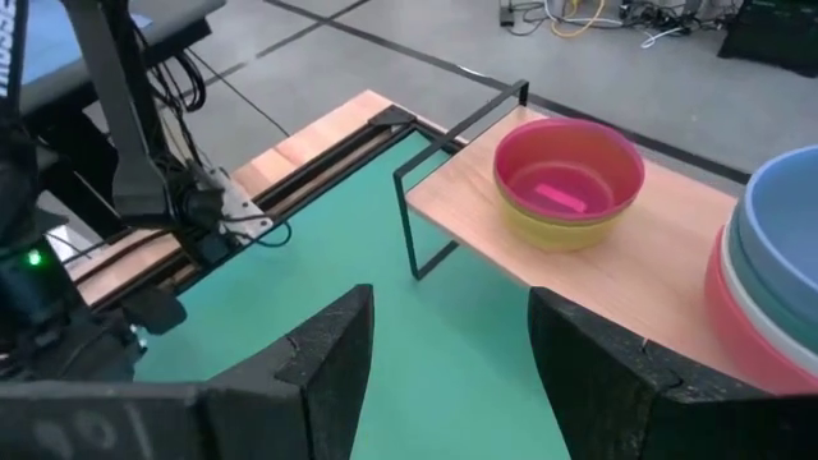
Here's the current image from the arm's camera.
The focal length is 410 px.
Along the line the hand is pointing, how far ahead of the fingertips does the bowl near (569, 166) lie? 29.1 cm
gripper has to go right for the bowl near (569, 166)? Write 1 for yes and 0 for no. 1
